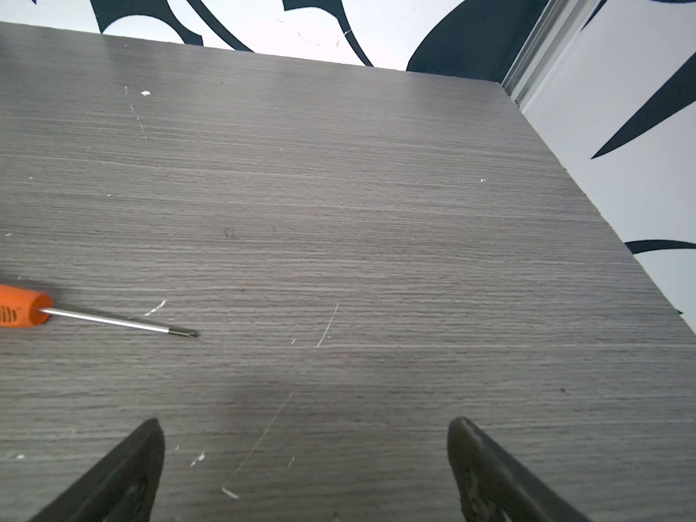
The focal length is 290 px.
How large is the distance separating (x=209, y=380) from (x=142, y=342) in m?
0.04

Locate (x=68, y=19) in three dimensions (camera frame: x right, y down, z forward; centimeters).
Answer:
(-32.7, -26.6, 30.2)

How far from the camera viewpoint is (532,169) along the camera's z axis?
0.30 meters

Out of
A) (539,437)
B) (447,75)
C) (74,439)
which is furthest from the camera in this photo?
(447,75)

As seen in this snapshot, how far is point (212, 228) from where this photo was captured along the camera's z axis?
0.18 m

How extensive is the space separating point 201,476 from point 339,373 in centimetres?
7.1

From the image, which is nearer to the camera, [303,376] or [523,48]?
[303,376]

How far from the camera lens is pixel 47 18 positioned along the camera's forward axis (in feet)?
0.97

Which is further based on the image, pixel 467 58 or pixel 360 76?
pixel 467 58

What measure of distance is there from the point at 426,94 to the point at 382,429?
1.127ft

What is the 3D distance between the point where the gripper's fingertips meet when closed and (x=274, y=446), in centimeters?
4.3

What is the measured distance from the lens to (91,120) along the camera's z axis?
0.22 meters

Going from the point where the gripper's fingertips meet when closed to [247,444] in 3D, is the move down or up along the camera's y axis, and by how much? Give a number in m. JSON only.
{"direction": "down", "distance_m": 0.023}

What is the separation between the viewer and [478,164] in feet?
0.96

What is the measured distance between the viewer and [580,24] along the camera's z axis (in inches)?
14.38

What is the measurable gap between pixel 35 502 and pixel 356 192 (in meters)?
0.23

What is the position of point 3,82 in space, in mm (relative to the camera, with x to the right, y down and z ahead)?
(-311, -152, 225)

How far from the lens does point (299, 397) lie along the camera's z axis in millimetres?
137

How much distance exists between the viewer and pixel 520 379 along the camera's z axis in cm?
17.2

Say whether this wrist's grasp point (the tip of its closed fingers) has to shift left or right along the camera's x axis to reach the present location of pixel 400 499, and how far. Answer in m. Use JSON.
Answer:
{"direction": "right", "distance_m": 0.035}

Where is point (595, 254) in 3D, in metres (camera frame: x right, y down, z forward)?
(0.186, -0.004, 0.251)

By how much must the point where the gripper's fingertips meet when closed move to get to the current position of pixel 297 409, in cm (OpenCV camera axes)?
(-1.0, 1.4, 4.1)

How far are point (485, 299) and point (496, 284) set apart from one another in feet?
0.05

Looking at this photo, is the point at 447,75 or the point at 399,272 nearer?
the point at 399,272

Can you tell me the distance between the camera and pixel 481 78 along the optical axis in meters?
0.43

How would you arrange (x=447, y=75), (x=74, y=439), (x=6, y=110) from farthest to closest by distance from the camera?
(x=447, y=75), (x=6, y=110), (x=74, y=439)

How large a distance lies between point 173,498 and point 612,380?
0.23m
